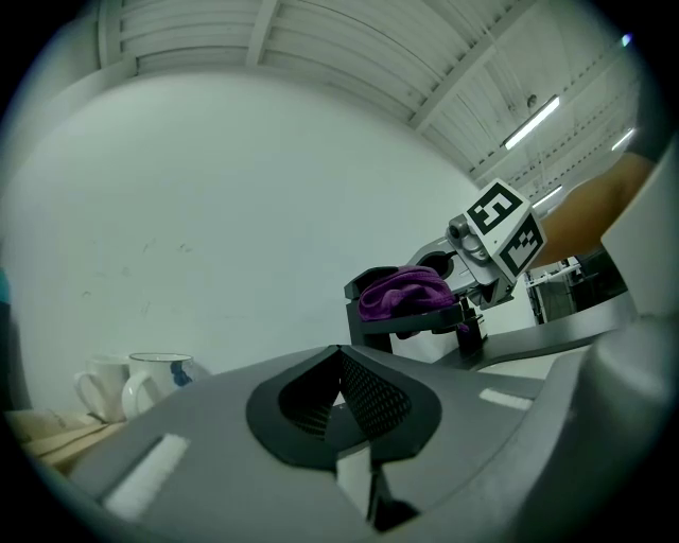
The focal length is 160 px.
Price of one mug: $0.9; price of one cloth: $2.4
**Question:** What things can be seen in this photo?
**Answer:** There are mugs, a purple cloth, grippers, black-and-white square markers, a person's arm, a white wall and ceiling lights.

**Question:** Give the depth of the cloth at [402, 293] relative to the camera. Measure in inches. Answer in a sentence.
**Answer:** Its depth is about 6.0 inches.

**Question:** How far is the spot at pixel [251, 337] from where the picture was taken? Measure in inches. Tell me briefly.
**Answer:** Close to 7.7 inches.

**Question:** Which one is more distant from the lens: the spot at pixel [302, 143] or the spot at pixel [352, 318]? Answer in a sentence.
**Answer:** The spot at pixel [302, 143] is the more distant one.

**Question:** For this image, determine the depth of the spot at pixel [229, 193]. Measure in inches. Answer in a sentence.
**Answer:** I'd say 10.1 inches.

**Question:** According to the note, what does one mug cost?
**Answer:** $0.9

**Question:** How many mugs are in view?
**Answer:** There are two mugs.

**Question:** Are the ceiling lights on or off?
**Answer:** Switched on

